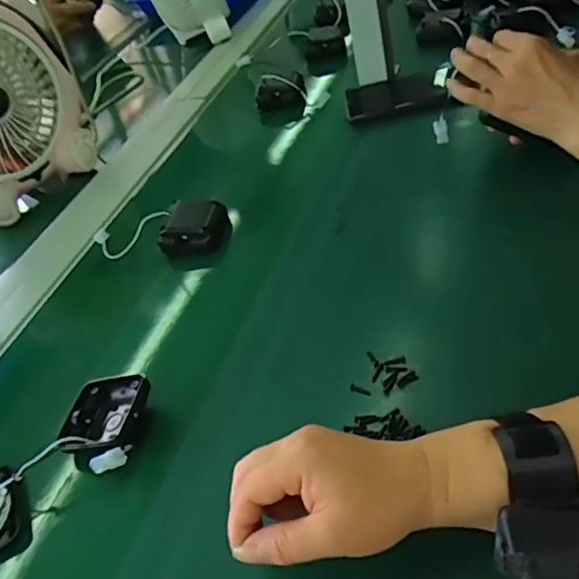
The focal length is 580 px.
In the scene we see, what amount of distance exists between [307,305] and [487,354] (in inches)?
12.24

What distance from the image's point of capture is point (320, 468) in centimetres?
30.7

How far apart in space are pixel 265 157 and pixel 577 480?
3.505 ft

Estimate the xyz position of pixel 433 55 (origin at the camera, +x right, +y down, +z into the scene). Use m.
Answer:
(0.201, -0.327, 0.816)

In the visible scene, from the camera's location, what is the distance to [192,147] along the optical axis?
1273 millimetres

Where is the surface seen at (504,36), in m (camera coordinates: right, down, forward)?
(0.198, -0.233, 0.539)

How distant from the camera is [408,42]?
0.85m

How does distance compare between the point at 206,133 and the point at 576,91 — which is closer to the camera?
the point at 576,91

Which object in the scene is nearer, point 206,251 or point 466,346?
point 206,251

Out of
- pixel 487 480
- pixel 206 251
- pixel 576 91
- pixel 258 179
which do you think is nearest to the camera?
pixel 487 480

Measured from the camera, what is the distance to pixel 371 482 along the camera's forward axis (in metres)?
0.30

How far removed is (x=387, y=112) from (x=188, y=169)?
694 millimetres

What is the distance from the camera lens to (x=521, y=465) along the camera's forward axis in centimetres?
30.6

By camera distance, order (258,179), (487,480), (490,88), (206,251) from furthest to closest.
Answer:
1. (258,179)
2. (206,251)
3. (490,88)
4. (487,480)

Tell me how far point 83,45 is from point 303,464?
4.874 ft

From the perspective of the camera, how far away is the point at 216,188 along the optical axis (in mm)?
1375

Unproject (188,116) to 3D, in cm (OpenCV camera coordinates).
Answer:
(-16.4, -28.4, 95.5)

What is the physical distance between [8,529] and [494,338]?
75.0cm

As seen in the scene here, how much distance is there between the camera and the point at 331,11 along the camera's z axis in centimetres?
103.0

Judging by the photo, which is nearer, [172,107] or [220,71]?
[172,107]

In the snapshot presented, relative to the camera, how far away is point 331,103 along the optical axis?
0.79 metres

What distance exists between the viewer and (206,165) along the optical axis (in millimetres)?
1320

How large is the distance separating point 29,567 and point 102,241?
361 millimetres
